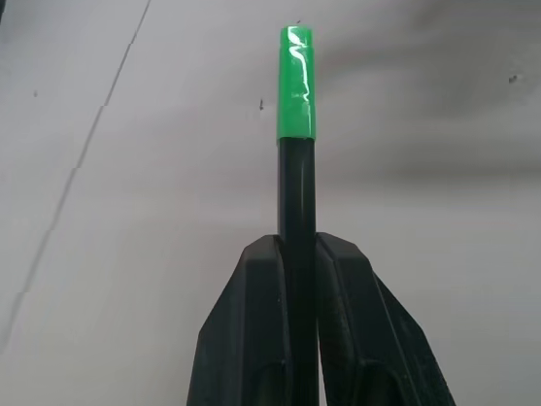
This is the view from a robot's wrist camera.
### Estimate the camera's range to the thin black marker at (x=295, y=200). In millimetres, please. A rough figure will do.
approx. 92 mm

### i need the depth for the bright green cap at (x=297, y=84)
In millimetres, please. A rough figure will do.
approx. 101 mm

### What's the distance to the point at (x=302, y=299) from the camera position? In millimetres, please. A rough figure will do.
approx. 83 mm

